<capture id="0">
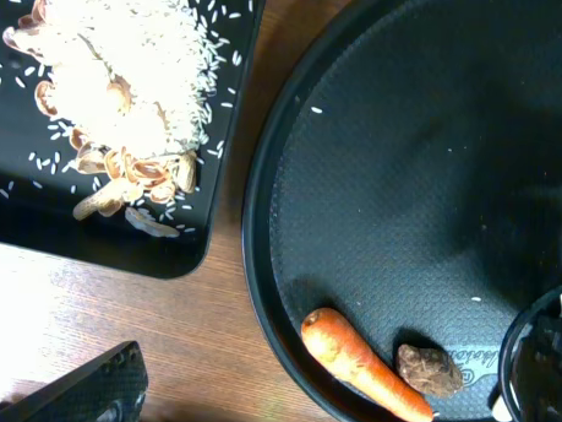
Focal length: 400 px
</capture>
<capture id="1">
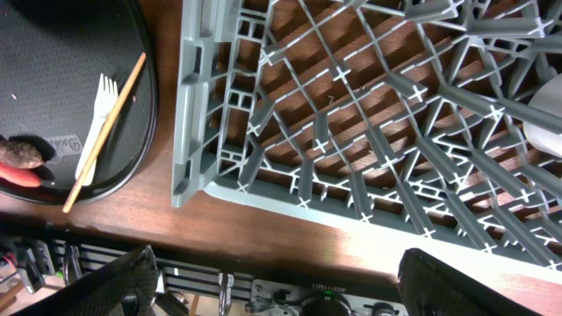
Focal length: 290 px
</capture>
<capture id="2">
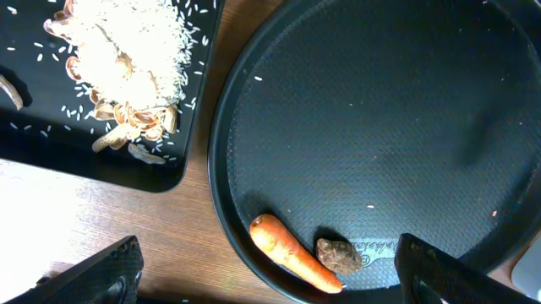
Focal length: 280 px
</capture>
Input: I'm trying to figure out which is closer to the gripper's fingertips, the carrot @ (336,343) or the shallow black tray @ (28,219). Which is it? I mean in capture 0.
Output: The carrot.
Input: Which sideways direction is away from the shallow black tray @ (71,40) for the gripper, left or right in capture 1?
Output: Right.
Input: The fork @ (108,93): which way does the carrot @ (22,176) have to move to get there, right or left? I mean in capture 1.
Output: Right.
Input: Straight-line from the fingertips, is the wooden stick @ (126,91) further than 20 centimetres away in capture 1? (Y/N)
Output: Y.
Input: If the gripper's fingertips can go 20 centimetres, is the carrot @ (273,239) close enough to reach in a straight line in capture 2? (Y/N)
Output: Y.
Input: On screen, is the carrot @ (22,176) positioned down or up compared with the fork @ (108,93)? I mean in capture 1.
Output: Down.
